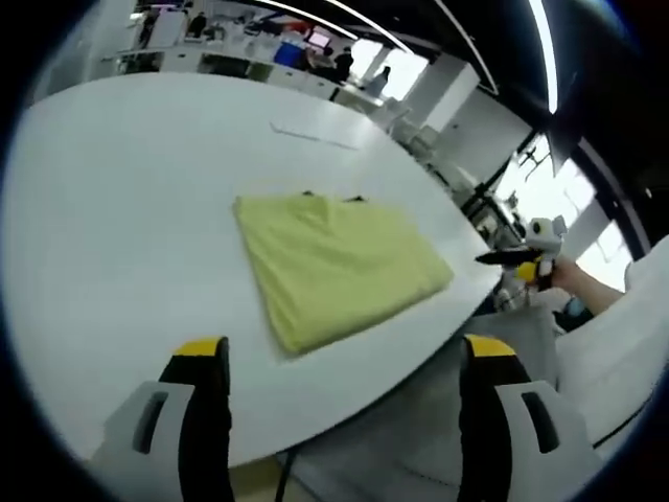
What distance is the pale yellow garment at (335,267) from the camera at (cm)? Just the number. 28.1
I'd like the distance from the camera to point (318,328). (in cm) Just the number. 21.0
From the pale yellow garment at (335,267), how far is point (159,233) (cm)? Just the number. 22.4
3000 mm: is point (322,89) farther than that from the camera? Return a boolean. false
